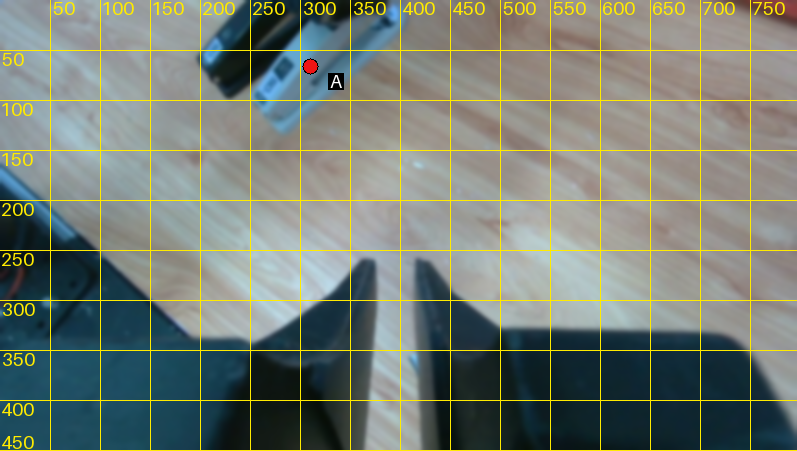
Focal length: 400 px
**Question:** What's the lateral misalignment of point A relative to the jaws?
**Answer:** Left: 6.5 cm

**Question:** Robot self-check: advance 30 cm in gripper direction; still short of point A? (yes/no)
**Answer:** No

